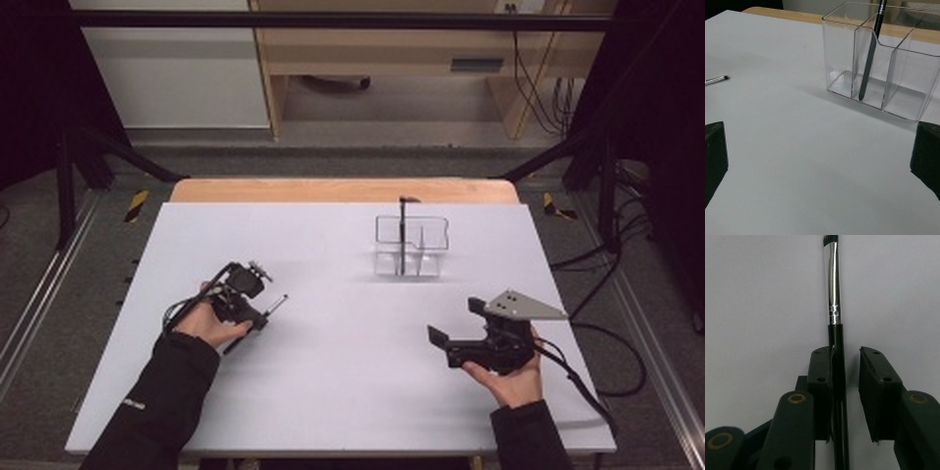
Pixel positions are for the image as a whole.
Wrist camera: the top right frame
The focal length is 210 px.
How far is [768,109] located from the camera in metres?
0.285

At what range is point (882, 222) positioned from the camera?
181mm

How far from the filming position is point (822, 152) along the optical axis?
0.766 feet

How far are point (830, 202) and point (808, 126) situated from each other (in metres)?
0.096

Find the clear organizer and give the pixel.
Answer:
[891,63]

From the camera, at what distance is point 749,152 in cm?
23.8

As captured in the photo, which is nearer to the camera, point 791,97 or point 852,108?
point 852,108

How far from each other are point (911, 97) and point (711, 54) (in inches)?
15.07

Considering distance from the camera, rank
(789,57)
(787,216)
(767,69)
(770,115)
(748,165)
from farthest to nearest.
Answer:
1. (789,57)
2. (767,69)
3. (770,115)
4. (748,165)
5. (787,216)

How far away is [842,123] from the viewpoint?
0.860 feet

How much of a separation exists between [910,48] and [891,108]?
74 millimetres

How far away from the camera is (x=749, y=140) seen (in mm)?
249

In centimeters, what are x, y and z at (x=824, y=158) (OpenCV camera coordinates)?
(0.2, 4.3, 22.8)

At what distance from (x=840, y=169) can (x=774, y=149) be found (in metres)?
0.078

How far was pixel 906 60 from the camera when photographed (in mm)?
211

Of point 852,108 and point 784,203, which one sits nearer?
point 784,203

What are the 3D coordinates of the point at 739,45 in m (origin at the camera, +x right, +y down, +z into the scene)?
(-0.175, -0.152, 0.432)

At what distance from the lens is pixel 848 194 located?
199 millimetres
